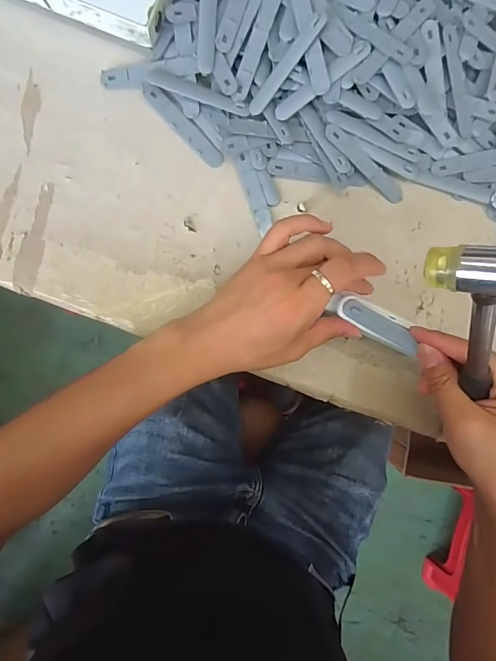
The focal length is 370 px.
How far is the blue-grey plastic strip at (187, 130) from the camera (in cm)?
34.3
